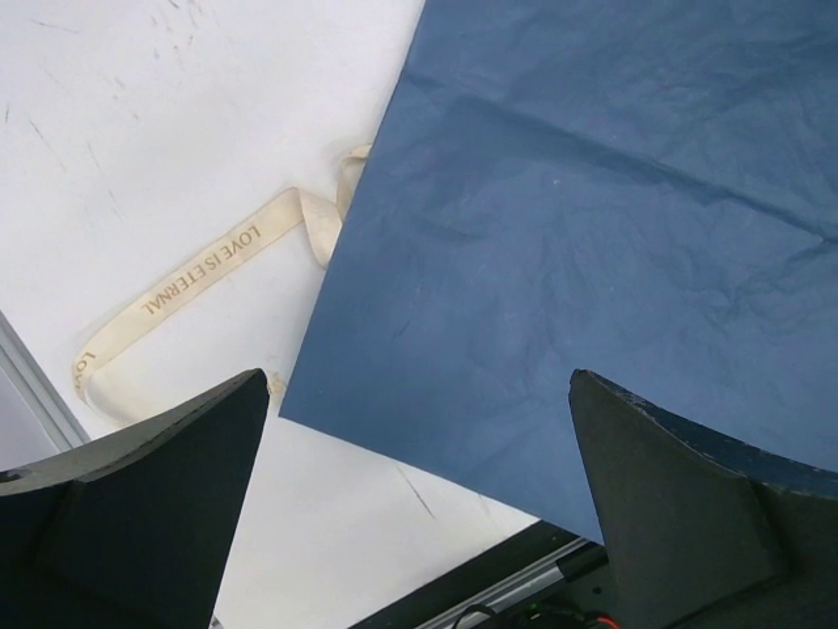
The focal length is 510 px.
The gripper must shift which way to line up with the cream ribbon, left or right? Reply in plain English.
Left.

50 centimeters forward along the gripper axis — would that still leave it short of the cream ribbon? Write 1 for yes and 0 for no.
0

